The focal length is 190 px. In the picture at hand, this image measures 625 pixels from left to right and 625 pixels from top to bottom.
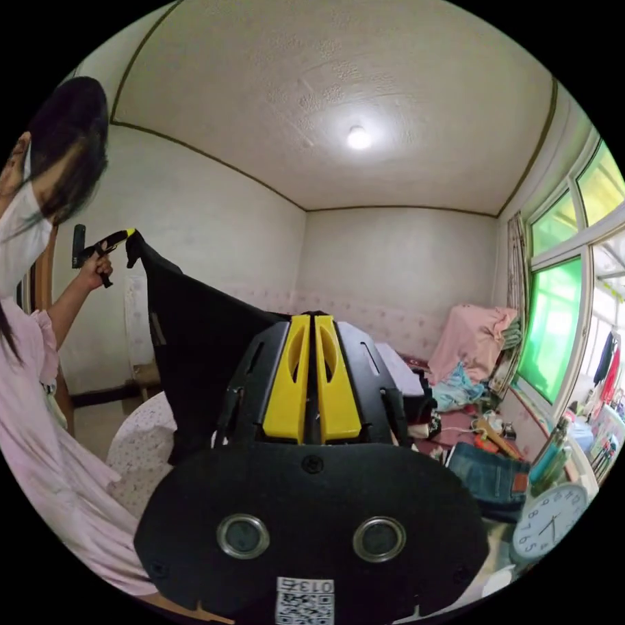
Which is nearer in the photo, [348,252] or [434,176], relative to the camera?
[434,176]

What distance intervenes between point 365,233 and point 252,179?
2.05 m

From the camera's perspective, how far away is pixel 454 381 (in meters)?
1.45

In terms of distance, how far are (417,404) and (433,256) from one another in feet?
9.38

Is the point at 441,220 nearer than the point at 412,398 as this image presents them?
No

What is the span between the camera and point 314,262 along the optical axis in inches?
143.83

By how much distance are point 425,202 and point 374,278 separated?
154.4 centimetres

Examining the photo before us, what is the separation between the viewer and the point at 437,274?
2.56 metres

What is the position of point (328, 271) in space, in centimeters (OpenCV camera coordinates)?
(29.7, -76.5, 350.7)

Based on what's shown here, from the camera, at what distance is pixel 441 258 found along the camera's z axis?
98.83 inches

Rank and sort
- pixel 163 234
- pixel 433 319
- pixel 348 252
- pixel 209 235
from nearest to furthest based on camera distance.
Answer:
pixel 163 234 → pixel 209 235 → pixel 433 319 → pixel 348 252

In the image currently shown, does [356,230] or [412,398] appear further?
[356,230]

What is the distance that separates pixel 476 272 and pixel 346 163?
2.39m

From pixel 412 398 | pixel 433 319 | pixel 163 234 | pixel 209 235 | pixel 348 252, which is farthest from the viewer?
pixel 348 252

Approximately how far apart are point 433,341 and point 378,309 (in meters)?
1.04

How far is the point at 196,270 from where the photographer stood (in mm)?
2033

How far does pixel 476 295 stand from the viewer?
7.308ft

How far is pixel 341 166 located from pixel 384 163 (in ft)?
1.77

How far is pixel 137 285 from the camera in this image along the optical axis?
1431mm

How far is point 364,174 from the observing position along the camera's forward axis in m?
2.14

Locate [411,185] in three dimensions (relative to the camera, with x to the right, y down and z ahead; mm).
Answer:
(1387, -1768, 2125)

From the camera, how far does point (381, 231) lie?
3.00 meters

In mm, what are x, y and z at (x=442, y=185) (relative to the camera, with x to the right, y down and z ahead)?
(1745, -1702, 1887)
